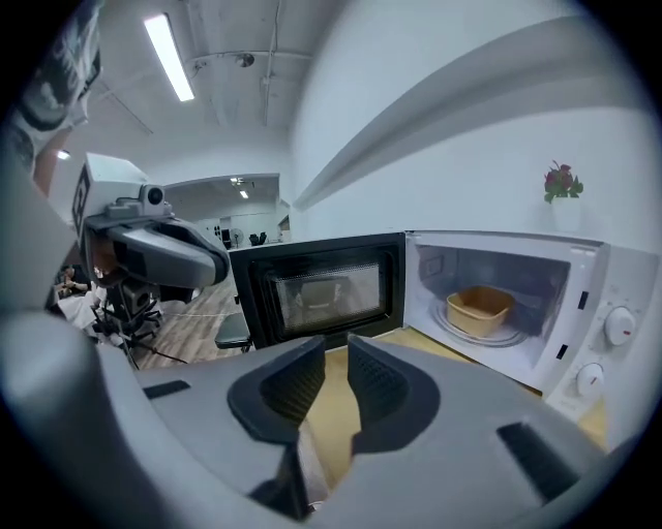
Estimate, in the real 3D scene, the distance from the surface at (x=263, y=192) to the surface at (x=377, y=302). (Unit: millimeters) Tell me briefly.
~5198 millimetres
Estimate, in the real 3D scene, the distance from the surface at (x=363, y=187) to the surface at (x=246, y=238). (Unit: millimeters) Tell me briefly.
~4603 millimetres
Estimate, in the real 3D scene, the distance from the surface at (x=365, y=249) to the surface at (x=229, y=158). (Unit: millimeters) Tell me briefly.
~3317 millimetres
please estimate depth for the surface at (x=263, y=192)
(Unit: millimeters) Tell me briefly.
4446 millimetres or so.
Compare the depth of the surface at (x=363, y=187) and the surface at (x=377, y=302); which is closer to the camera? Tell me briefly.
The surface at (x=377, y=302), I think.
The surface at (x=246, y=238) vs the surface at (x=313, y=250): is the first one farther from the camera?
yes
